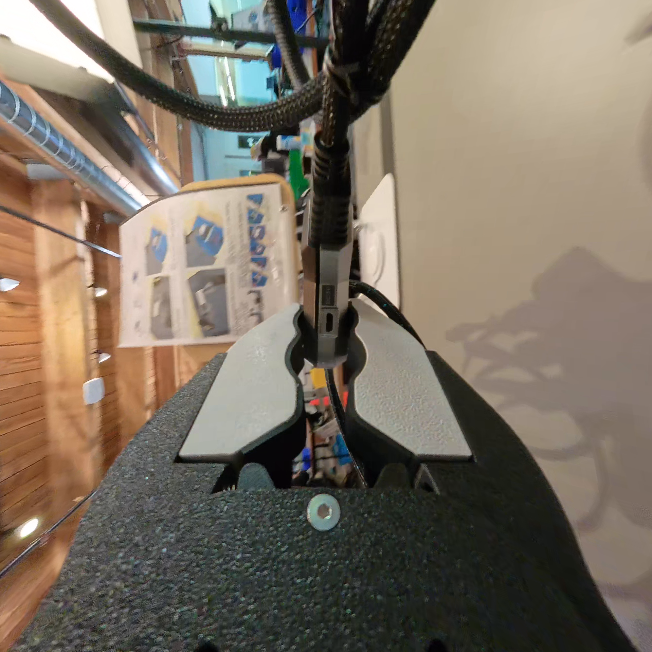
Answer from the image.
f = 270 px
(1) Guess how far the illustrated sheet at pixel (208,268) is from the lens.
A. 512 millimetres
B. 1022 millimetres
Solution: A
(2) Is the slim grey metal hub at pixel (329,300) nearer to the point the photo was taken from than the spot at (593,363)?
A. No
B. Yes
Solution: B
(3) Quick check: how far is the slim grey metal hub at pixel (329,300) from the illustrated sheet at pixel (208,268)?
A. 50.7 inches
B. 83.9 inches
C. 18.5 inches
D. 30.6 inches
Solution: C
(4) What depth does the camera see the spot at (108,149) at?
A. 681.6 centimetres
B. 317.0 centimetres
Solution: B
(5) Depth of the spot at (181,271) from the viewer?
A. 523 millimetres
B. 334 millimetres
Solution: A
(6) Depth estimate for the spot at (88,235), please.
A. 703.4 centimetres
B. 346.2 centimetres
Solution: B
